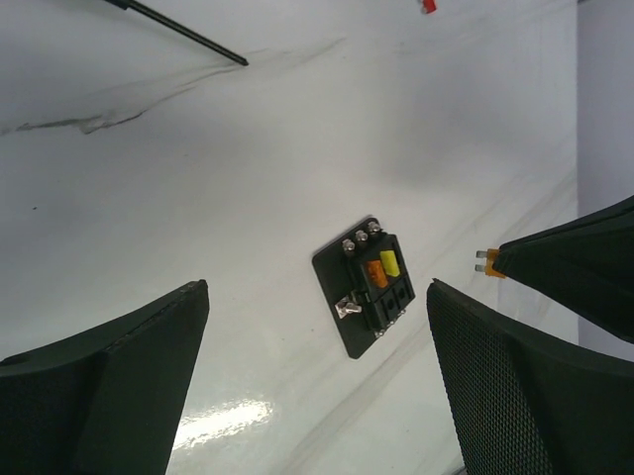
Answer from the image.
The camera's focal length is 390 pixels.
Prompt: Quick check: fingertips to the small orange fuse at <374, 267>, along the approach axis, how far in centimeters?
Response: 7.3 cm.

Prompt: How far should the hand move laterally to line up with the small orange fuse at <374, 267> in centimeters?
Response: Roughly 4.5 cm to the right for the small orange fuse at <374, 267>.

